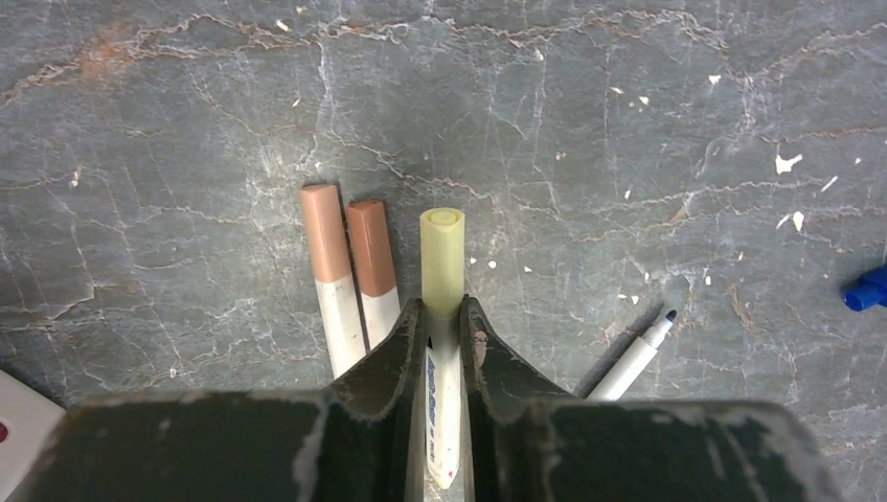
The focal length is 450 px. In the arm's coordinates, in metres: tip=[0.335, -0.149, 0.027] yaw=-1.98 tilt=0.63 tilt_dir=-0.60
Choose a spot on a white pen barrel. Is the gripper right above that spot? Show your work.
White pen barrel: pixel (641, 352)
Where the gripper would land: (438, 291)
Offset right in the picture ≈ 0.080 m
Offset up in the picture ≈ -0.029 m
Picture right, in the arm's axes = (cos(yaw), sin(yaw)) = (cos(-1.98), sin(-1.98)) = (-0.398, -0.917)
Picture up, in the arm's axes = (-sin(yaw), cos(yaw)) = (0.917, -0.398)
Move = offset right · picture right + offset up · picture up = 0.080 · (-0.398, -0.917) + (-0.029) · (0.917, -0.398) = (-0.058, -0.062) m
Goal = tip + move = (0.335, -0.149) + (-0.058, -0.062) = (0.277, -0.211) m
Distance to move = √((-0.058)² + (-0.062)²) = 0.085 m
Lined up (within 0.02 m)? 0.085 ≥ 0.02, so no
